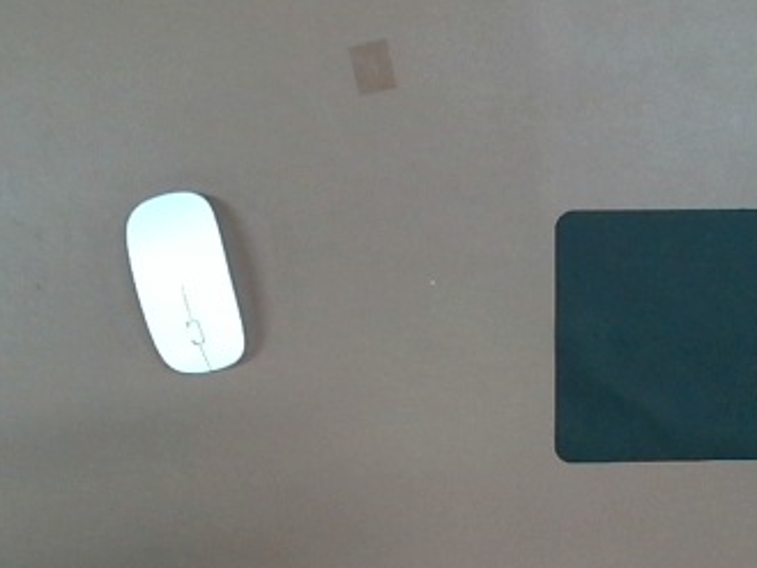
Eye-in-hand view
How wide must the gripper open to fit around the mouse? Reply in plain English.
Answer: About 2.3 inches across.
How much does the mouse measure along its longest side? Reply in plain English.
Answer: Probably 4.4 inches.
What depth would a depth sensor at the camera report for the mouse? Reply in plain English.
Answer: Depth: 21.8 inches.
